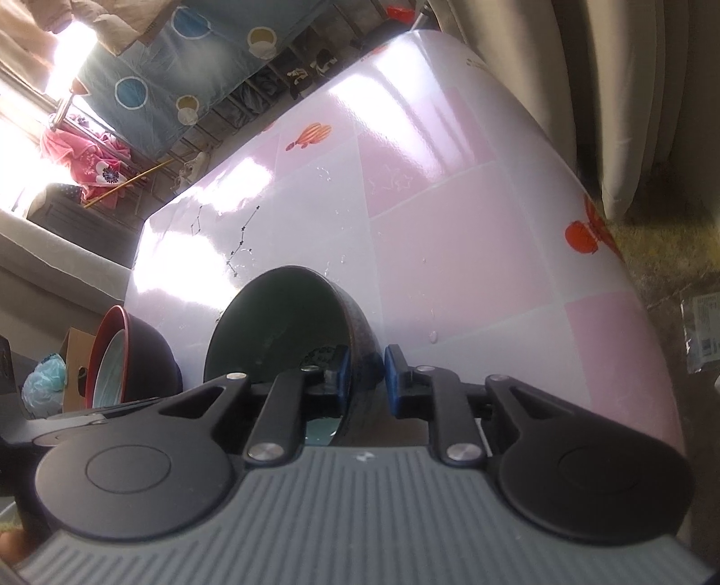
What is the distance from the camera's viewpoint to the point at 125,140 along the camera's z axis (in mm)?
1638

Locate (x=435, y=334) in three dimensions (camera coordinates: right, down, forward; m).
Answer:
(0.033, 0.028, 0.162)

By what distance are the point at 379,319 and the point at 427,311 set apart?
28mm

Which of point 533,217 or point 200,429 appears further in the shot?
point 533,217

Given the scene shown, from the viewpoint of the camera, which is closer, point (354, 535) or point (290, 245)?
point (354, 535)

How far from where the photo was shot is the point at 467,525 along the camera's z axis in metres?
0.038

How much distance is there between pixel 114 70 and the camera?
1.174 metres

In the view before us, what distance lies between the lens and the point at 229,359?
0.566ft

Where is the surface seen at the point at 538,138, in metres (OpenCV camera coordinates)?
(0.109, -0.089, 0.182)

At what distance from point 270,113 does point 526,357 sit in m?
1.686

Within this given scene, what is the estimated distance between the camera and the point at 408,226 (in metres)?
0.197

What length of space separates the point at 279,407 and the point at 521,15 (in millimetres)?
384

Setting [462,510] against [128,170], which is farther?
[128,170]

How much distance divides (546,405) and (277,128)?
0.365 meters

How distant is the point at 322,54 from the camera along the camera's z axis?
1.172 m

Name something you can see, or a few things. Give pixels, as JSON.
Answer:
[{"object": "blue bag", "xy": [49, 383]}]

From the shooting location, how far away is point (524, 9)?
228mm

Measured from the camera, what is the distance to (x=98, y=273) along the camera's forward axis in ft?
3.286
